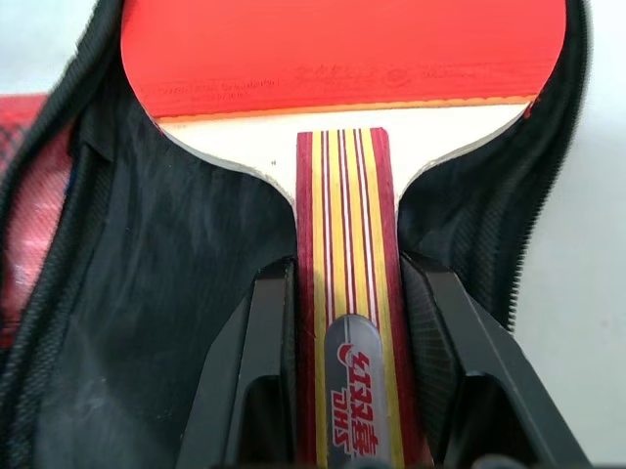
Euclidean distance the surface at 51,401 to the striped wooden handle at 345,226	4 in
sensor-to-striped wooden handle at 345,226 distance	4 in
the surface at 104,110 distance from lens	6 in
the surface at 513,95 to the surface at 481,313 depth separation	2 in
